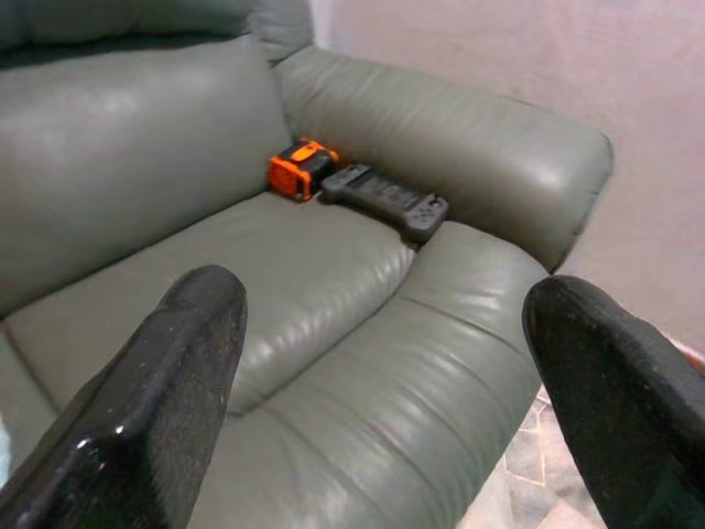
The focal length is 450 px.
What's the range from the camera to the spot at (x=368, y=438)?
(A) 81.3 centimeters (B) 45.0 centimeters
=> (B)
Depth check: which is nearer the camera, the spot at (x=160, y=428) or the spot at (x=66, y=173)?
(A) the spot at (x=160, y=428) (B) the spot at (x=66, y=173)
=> (A)
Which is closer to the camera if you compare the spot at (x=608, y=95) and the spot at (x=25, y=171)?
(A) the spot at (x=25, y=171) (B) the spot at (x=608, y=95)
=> (A)
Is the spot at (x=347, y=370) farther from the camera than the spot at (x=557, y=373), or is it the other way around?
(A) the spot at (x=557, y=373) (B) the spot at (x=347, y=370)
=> (B)
